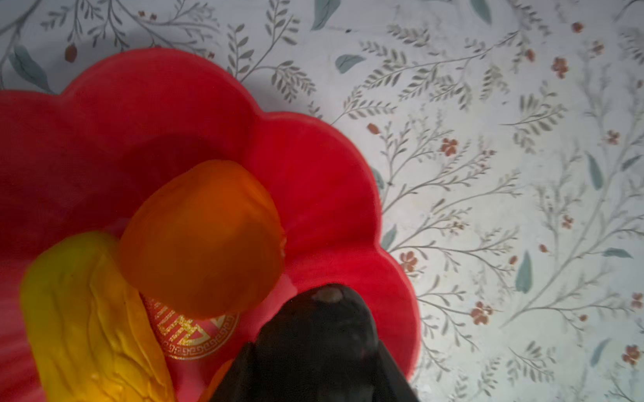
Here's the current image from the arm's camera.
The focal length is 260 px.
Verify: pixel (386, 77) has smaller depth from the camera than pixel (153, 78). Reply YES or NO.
NO

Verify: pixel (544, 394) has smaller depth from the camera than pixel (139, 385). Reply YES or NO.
NO

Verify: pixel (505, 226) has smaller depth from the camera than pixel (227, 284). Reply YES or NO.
NO

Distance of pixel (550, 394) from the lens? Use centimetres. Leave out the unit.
22.6

